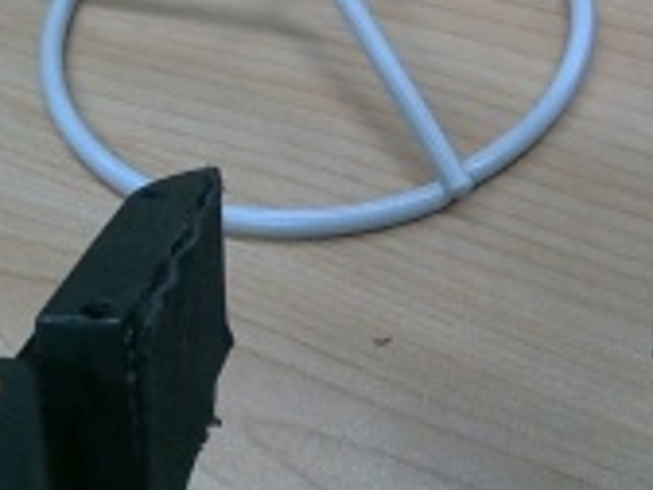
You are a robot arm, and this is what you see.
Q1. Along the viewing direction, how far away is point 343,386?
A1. About 0.16 m.

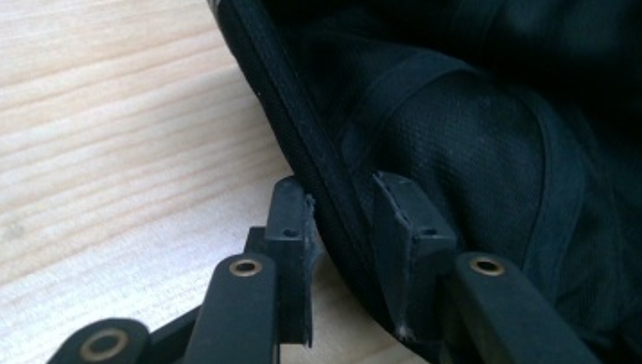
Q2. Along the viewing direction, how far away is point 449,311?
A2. About 0.07 m.

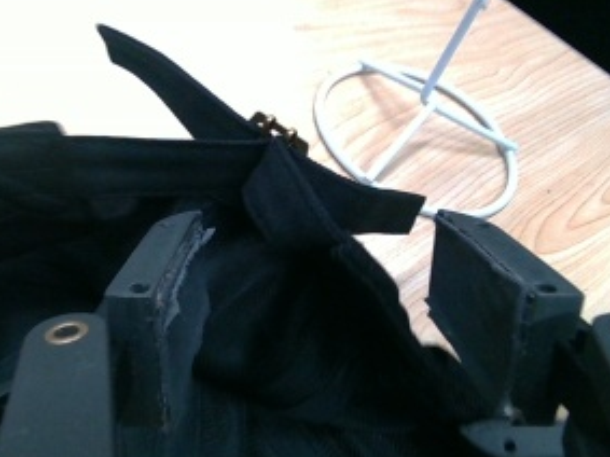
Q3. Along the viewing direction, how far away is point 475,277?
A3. About 0.09 m.

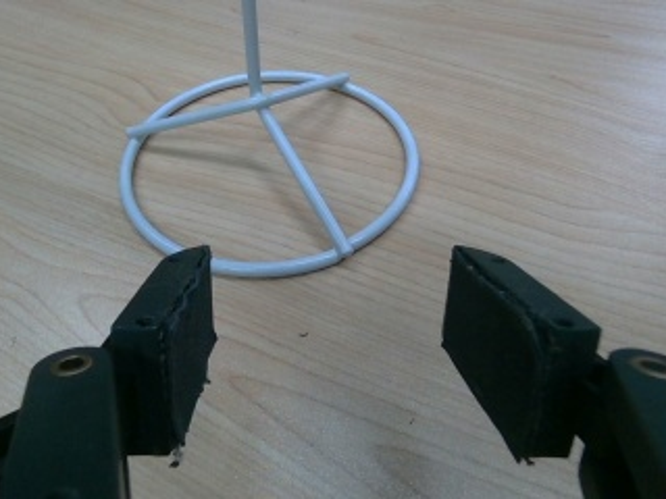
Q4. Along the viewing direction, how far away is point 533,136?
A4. About 0.22 m.

